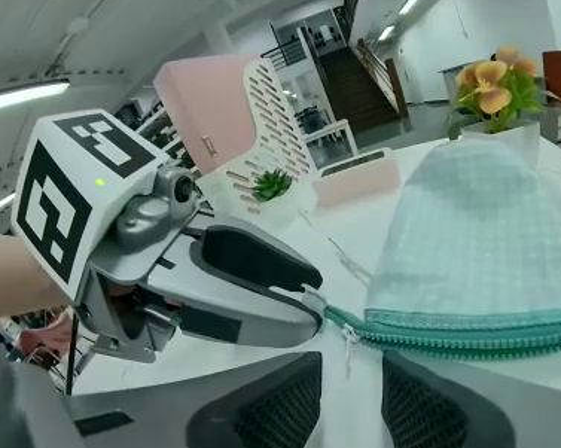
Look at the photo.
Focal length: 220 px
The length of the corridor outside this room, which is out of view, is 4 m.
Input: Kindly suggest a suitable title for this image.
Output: Gripper at a Pouch's Zipper
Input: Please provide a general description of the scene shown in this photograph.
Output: A gripper bearing black-and-white square markers is positioned at one end of the zipper on a pale teal fabric pouch, which lies on a white table. Behind it are a pink and white perforated organiser, a small green plant and a pot of orange flowers. A dark staircase and ceiling lights are visible in the background of the large indoor space.
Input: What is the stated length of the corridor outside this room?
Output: 4 m
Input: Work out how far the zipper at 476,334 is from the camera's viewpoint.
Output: 0.070 m.
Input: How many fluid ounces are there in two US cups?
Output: Two US cups contain 16 US fluid ounces.
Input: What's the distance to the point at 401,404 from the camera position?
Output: 0.070 m.
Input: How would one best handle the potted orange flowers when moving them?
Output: Hold the pot, not the blossoms.
